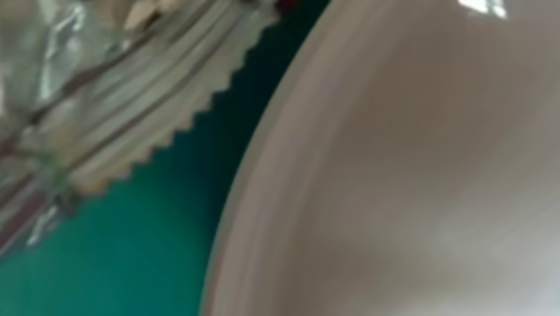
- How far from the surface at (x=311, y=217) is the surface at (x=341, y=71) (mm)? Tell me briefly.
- Roughly 24 mm.
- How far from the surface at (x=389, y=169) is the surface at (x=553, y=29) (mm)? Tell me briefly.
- Roughly 32 mm.
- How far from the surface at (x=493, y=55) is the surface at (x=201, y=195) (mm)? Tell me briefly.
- Roughly 49 mm.
